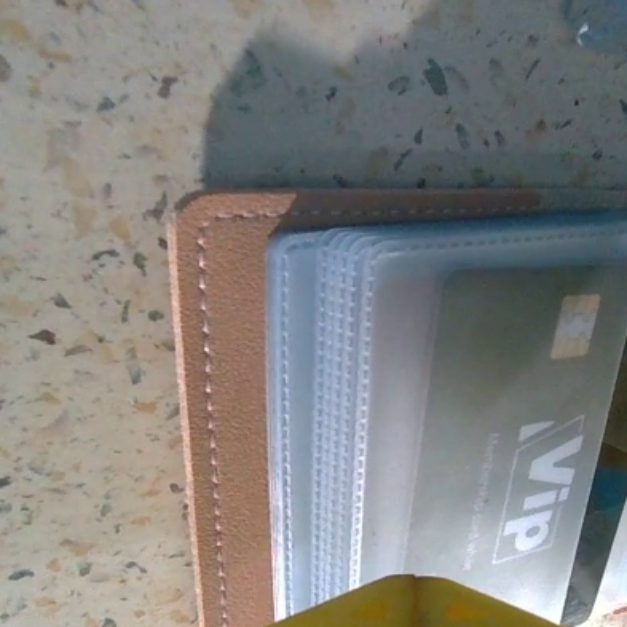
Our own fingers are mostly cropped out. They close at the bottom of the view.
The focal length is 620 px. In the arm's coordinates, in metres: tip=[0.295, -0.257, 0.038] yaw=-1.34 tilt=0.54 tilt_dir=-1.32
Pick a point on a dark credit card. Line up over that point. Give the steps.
Dark credit card: pixel (535, 447)
Spot straight below the gripper: (376, 560)
Offset right in the image ≈ 0.032 m
Offset up in the image ≈ 0.013 m
Image right, in the arm's axes = (cos(yaw), sin(yaw)) = (cos(-1.34), sin(-1.34)) = (0.229, -0.973)
Image up, in the arm's axes = (-sin(yaw), cos(yaw)) = (0.973, 0.229)
Move = offset right × image right + offset up × image up = 0.032 × (0.229, -0.973) + 0.013 × (0.973, 0.229) = (0.020, -0.028) m
Goal = tip + move = (0.295, -0.257) + (0.020, -0.028) = (0.315, -0.285) m
Length of the move = √(0.020² + (-0.028)²) = 0.034 m
Lined up before moving (within 0.02 m)? 0.034 ≥ 0.02, so no
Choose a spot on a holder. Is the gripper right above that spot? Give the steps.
Holder: pixel (407, 383)
Spot straight below the gripper: (376, 560)
Offset right in the image ≈ 0.005 m
Offset up in the image ≈ 0.032 m
Image right, in the arm's axes = (cos(yaw), sin(yaw)) = (cos(-1.34), sin(-1.34)) = (0.229, -0.973)
Image up, in the arm's axes = (-sin(yaw), cos(yaw)) = (0.973, 0.229)
Move = offset right × image right + offset up × image up = 0.005 × (0.229, -0.973) + 0.032 × (0.973, 0.229) = (0.032, 0.002) m
Goal = tip + move = (0.295, -0.257) + (0.032, 0.002) = (0.327, -0.255) m
Length of the move = √(0.032² + 0.002²) = 0.032 m
Lined up (within 0.02 m)? 0.032 ≥ 0.02, so no
